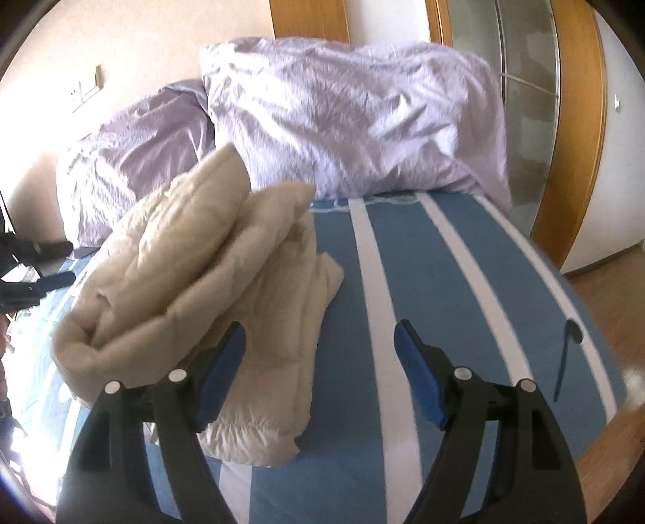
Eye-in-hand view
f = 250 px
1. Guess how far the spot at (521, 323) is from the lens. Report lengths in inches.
The spot at (521, 323) is at a depth of 8.2 inches.
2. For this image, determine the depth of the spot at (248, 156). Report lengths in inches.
From the look of it, the spot at (248, 156) is 15.7 inches from the camera.
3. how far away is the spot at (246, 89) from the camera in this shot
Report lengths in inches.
In this image, the depth of the spot at (246, 89) is roughly 14.2 inches.
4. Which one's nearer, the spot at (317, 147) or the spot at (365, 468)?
Weighing the spot at (317, 147) against the spot at (365, 468) for camera distance, the nearer is the spot at (365, 468).
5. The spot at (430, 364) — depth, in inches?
The spot at (430, 364) has a depth from the camera of 3.0 inches.
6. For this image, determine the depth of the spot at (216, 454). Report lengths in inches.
From the viewpoint of this photo, the spot at (216, 454) is 4.8 inches away.
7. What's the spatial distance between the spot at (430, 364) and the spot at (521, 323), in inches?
A straight line from the spot at (430, 364) to the spot at (521, 323) would be 9.2 inches long.
